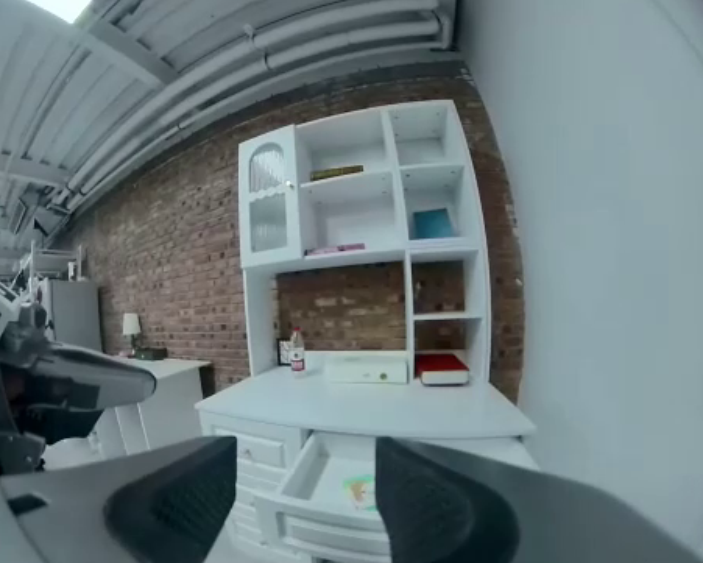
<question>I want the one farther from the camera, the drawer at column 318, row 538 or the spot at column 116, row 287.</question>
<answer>the spot at column 116, row 287</answer>
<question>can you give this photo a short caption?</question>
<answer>robot gripper at a white desk</answer>
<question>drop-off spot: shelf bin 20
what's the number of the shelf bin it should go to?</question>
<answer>shelf bin 20</answer>
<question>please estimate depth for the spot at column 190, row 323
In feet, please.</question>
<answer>approx. 5 feet</answer>
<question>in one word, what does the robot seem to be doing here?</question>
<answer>tidying</answer>
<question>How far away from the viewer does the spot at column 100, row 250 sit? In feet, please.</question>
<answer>approx. 6 feet</answer>
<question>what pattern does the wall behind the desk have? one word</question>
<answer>brick</answer>
